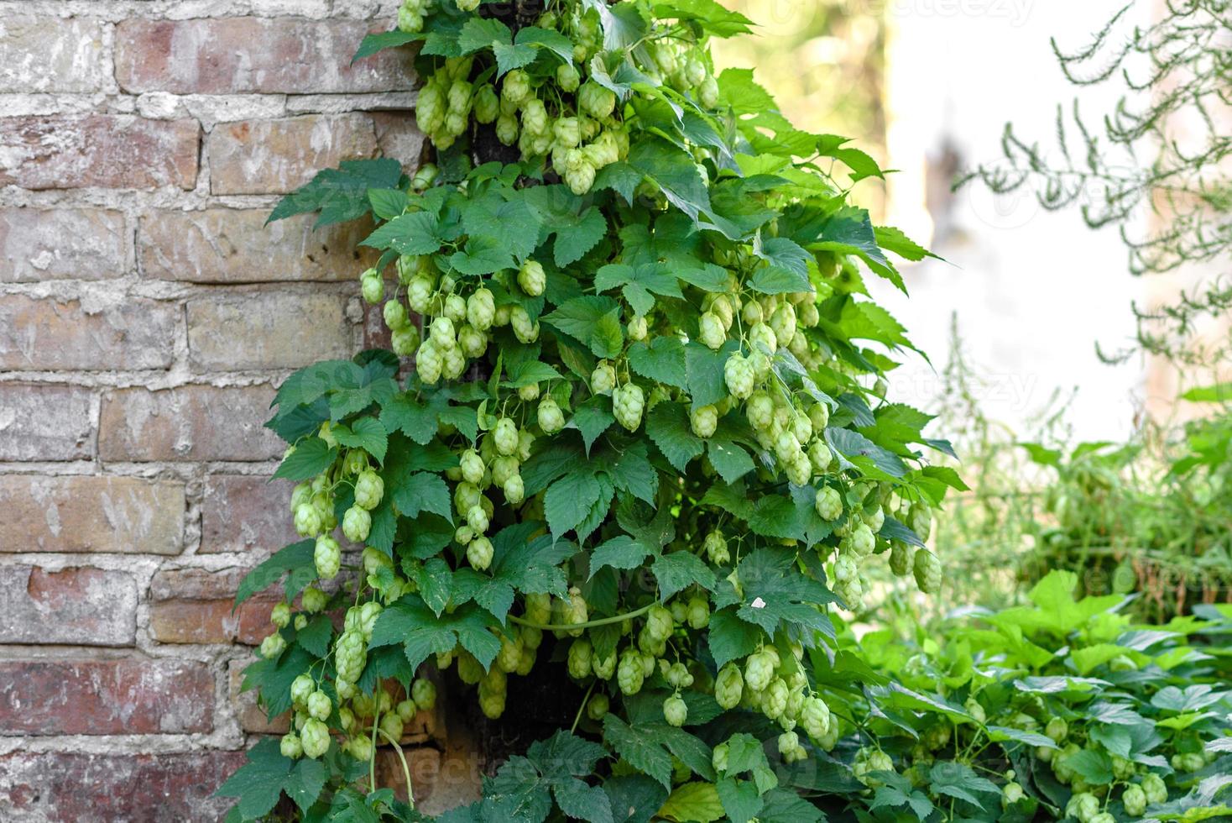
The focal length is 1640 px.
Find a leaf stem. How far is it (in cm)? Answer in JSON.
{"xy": [582, 625], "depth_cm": 126.9}
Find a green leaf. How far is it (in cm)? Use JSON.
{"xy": [339, 191], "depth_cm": 132.2}
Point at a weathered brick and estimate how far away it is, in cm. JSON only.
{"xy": [254, 57], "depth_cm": 136.3}
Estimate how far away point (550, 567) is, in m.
1.236
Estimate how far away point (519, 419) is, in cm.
127.4
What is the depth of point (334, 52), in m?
1.361
